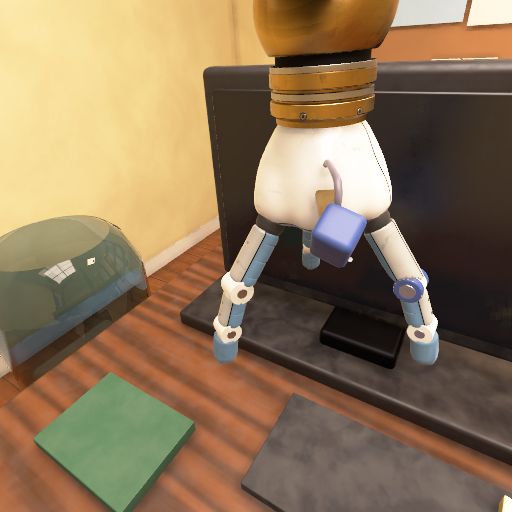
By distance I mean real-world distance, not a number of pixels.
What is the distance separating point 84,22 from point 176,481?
1945 mm

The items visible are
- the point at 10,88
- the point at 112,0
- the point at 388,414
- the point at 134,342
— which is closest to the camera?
the point at 388,414

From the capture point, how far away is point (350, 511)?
18.53 inches

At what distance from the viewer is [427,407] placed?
22.58 inches

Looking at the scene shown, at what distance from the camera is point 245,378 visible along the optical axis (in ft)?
2.263

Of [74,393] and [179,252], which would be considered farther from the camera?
[179,252]

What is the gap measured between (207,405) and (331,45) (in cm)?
62.4

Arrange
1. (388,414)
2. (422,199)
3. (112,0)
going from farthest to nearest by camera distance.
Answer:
(112,0) → (388,414) → (422,199)

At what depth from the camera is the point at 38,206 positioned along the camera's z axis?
1.643 m

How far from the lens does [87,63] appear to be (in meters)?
1.682

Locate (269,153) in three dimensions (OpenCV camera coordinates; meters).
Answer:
(0.008, -0.062, 0.209)

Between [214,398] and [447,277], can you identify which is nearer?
[447,277]

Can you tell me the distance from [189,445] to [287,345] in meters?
0.257

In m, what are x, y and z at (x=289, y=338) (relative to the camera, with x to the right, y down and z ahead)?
(0.071, 0.174, 0.723)

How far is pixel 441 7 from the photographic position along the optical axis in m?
1.830

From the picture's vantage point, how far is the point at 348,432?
56.6 centimetres

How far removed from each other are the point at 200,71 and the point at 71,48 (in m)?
0.930

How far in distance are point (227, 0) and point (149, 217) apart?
5.319 ft

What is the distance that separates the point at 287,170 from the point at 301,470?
1.625 feet

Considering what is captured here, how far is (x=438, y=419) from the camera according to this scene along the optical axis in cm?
55.7

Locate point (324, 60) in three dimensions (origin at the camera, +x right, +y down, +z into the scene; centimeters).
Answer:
(3.4, -9.6, 16.9)

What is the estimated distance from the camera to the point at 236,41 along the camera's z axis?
8.399 feet
